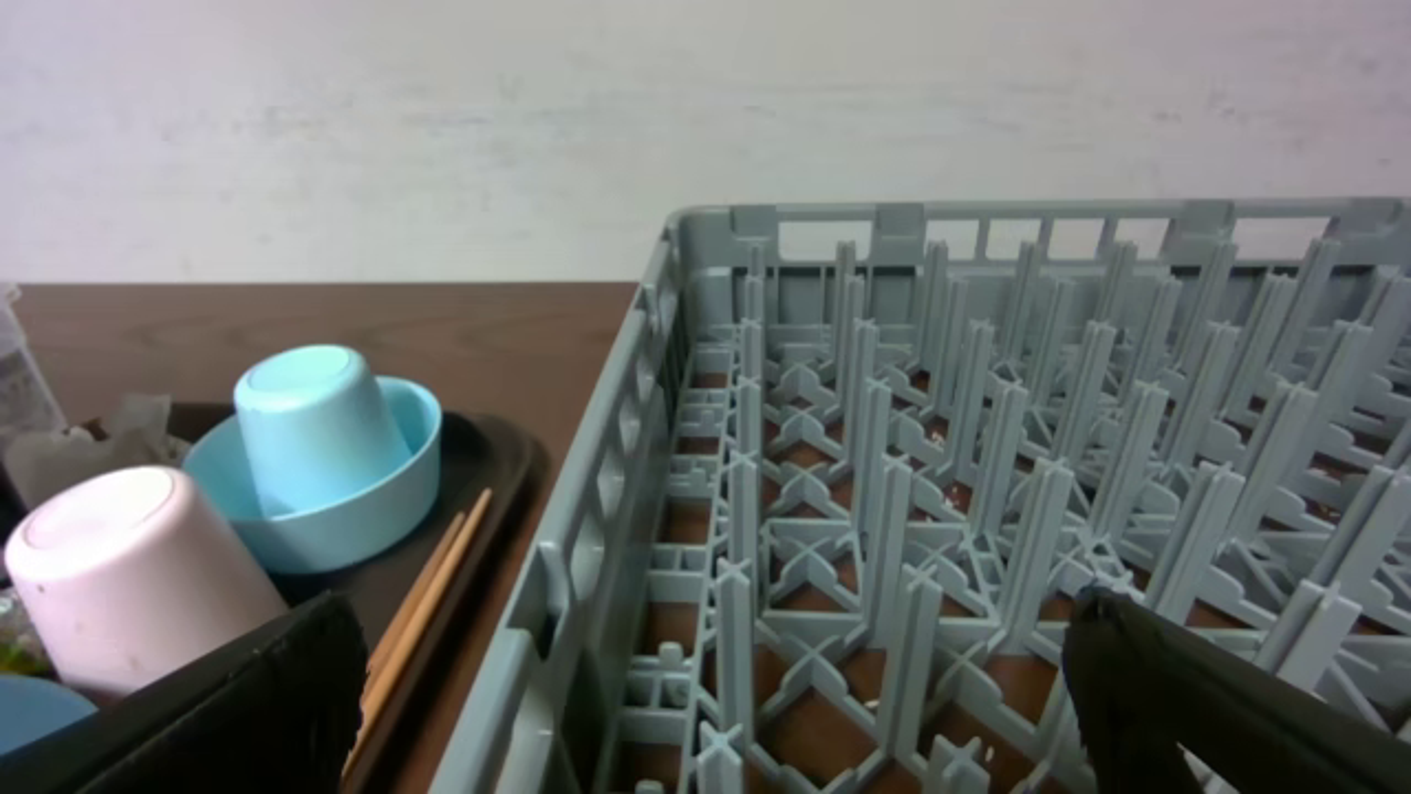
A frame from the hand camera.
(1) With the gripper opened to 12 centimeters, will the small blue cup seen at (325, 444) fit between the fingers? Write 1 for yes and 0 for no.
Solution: 1
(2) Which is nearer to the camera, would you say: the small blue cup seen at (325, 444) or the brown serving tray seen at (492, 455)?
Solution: The small blue cup
